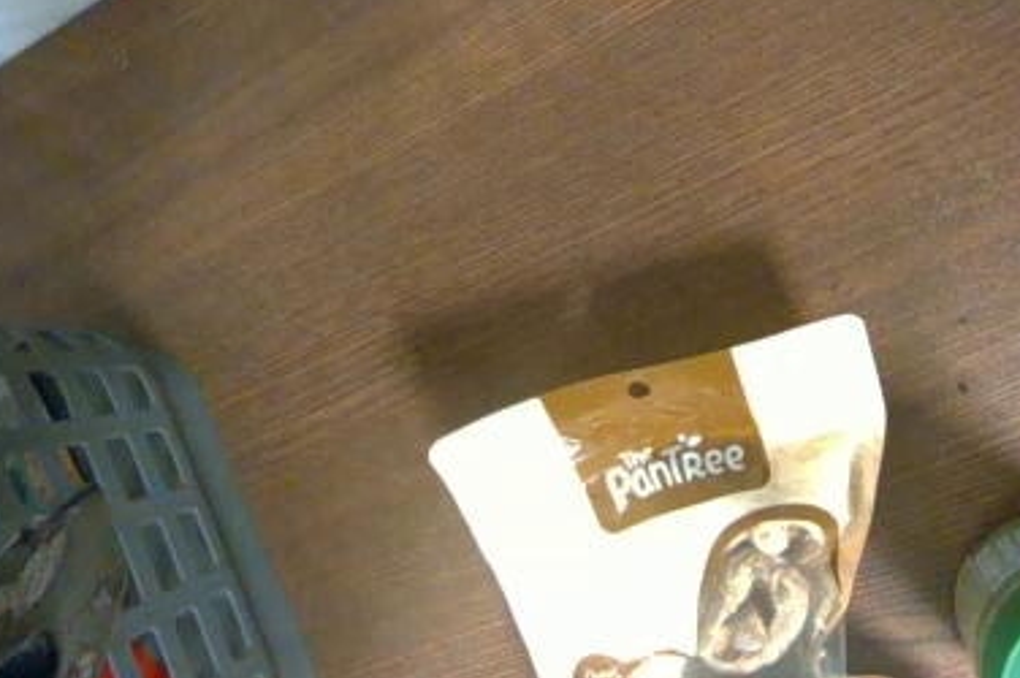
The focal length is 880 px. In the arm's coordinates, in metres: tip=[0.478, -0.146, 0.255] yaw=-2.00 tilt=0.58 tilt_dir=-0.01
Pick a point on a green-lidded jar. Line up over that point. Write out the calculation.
Green-lidded jar: at (988, 616)
Where the gripper would land: (746, 370)
Gap right in the picture ≈ 0.076 m
Gap up in the picture ≈ -0.076 m
Picture right, in the arm's axes = (cos(yaw), sin(yaw)) = (cos(-2.00), sin(-2.00)) = (-0.416, -0.909)
Picture up, in the arm's axes = (-sin(yaw), cos(yaw)) = (0.909, -0.416)
Move = gap right × picture right + gap up × picture up = 0.076 × (-0.416, -0.909) + (-0.076) × (0.909, -0.416) = (-0.101, -0.037) m
Goal = tip + move = (0.478, -0.146) + (-0.101, -0.037) = (0.377, -0.183) m
Distance to move = √((-0.101)² + (-0.037)²) = 0.108 m
Lined up to begin with (within 0.02 m)? 0.108 ≥ 0.02, so no
